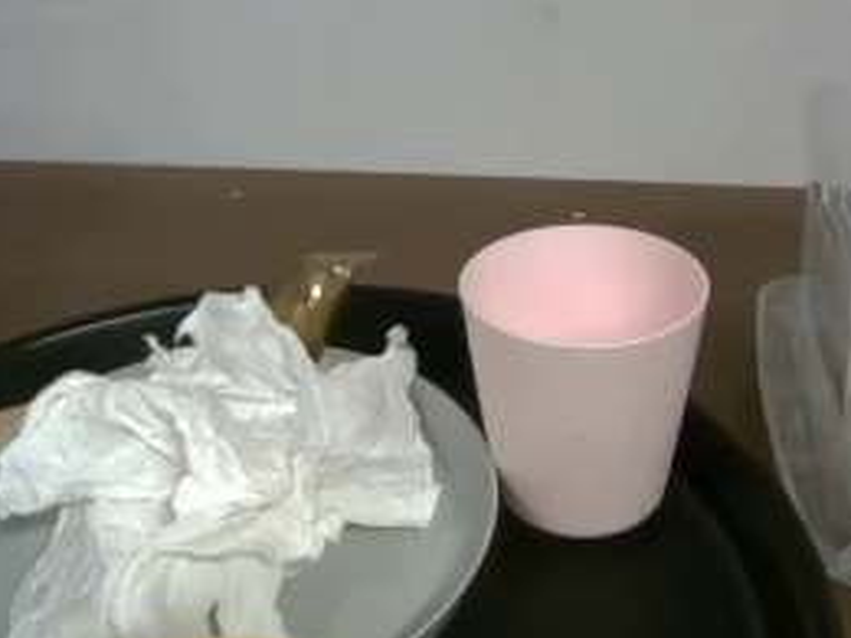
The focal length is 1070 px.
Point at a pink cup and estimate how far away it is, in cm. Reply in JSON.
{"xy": [580, 292], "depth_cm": 36.7}
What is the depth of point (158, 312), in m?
0.464
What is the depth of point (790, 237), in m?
0.546
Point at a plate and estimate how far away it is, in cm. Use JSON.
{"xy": [371, 597], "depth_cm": 33.0}
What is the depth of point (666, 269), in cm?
34.2
